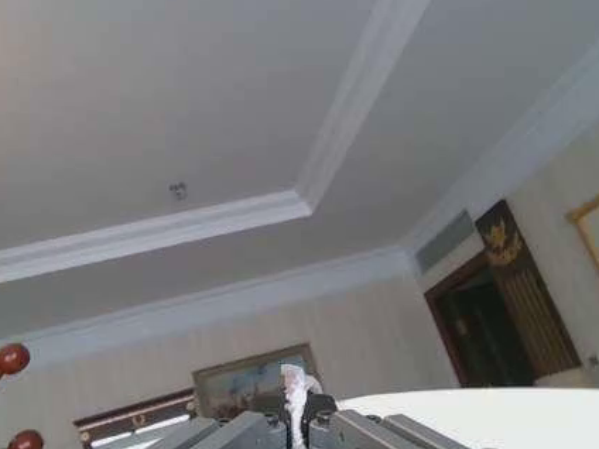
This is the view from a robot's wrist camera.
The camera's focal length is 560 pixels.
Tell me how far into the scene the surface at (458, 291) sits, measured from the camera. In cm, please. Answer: 399.9 centimetres
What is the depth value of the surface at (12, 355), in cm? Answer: 50.5 centimetres
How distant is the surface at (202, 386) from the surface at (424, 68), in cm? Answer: 238.8 centimetres
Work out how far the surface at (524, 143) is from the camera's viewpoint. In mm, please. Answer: 2945 millimetres
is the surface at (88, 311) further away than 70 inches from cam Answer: Yep
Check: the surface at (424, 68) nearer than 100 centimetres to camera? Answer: Nope
